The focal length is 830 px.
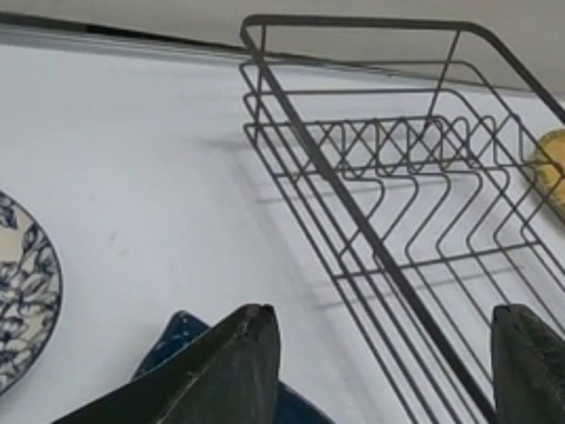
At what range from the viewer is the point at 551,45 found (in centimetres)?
90.6

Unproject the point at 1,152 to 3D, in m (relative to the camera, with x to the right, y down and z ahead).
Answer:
(-0.195, -0.041, 0.618)

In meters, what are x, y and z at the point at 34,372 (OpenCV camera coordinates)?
(-0.139, 0.092, 0.495)

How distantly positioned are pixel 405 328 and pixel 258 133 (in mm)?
218

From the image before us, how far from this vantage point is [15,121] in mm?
646

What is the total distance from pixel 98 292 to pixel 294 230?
0.16m

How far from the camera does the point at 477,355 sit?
590 millimetres

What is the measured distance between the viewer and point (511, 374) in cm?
11.8

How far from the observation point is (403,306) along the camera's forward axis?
605 mm

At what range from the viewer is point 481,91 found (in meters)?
0.88

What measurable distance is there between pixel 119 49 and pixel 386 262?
349mm

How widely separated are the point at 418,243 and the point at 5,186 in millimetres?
308

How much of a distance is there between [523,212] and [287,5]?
0.976ft

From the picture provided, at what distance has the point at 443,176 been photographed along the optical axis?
742mm

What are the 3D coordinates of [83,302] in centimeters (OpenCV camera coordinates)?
(-12.2, 5.7, 54.0)

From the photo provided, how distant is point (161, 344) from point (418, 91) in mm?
427

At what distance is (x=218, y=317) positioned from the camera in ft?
1.83

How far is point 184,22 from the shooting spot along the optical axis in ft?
2.58
